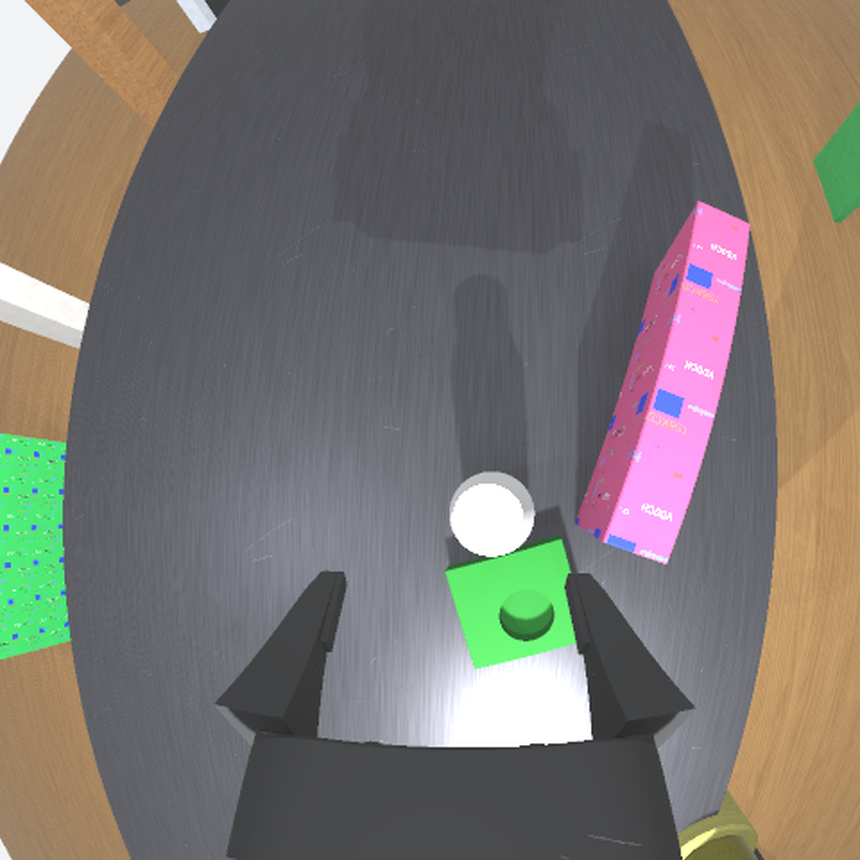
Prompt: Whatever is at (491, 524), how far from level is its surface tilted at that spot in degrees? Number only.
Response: 0

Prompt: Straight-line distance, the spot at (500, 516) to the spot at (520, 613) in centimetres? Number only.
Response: 13

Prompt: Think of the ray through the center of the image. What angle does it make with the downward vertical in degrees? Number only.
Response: 13

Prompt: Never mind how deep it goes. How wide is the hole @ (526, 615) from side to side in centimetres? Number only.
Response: 4

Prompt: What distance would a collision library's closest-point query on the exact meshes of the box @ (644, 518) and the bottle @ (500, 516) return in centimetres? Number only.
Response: 3

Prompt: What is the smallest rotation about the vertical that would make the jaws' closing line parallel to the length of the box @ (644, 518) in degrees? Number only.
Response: 69

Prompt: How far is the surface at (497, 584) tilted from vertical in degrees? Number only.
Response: 90

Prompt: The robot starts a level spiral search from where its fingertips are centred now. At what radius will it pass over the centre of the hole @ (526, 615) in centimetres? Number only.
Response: 6

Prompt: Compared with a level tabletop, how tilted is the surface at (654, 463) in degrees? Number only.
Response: 0

